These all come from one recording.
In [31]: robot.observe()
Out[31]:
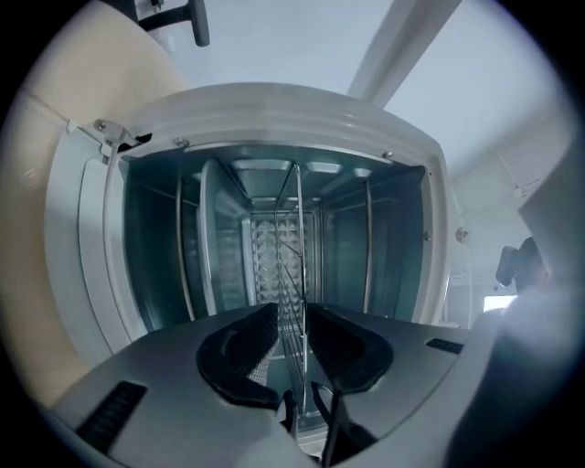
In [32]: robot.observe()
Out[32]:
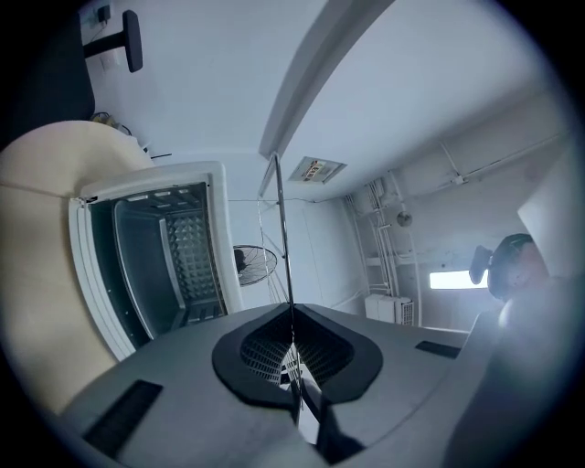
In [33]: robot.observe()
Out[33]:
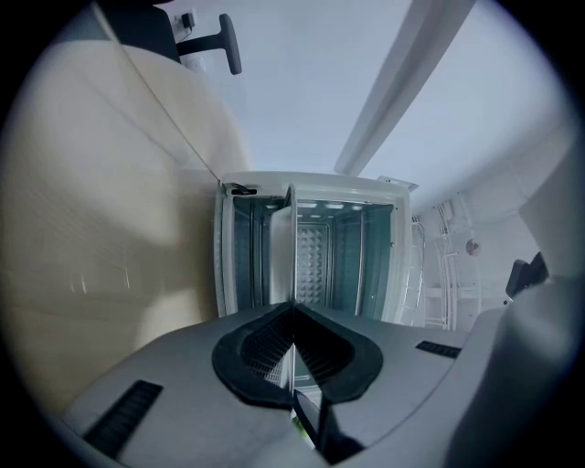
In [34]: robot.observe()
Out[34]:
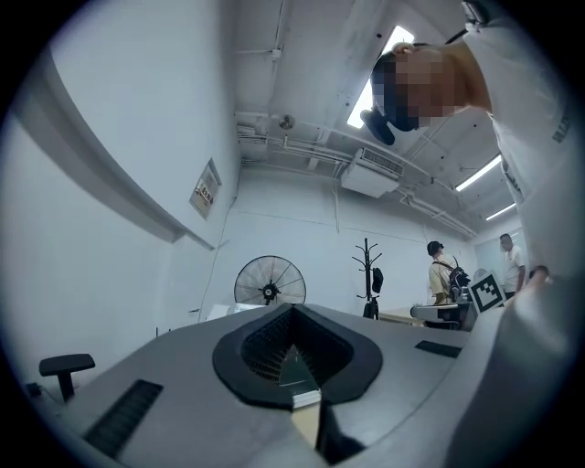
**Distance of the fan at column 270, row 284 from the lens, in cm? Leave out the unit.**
142.4

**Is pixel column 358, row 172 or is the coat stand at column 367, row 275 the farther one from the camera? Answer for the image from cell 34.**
pixel column 358, row 172

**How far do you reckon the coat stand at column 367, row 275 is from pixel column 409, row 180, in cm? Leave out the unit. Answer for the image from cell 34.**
252.0

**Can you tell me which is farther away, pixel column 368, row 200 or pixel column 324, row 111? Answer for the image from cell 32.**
pixel column 368, row 200

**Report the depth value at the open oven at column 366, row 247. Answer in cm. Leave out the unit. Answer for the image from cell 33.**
22.9

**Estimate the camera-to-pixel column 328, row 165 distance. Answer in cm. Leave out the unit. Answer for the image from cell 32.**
142.7

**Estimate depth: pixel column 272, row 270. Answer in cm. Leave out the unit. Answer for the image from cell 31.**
31.7

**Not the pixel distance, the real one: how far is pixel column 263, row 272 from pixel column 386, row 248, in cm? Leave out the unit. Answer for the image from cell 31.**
25.7

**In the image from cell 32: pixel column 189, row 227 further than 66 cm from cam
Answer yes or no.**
no

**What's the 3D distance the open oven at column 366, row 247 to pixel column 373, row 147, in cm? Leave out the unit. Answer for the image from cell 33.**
99.0

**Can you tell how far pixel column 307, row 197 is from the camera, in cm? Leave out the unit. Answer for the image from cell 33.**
16.1

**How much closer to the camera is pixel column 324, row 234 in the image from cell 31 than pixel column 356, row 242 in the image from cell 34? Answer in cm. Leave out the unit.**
192.8

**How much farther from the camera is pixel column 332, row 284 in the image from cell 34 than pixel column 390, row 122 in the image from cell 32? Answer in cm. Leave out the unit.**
111.7

